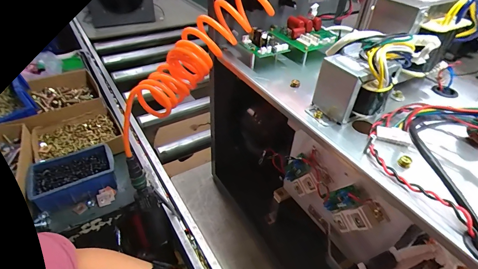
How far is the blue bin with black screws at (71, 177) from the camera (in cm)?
52.9
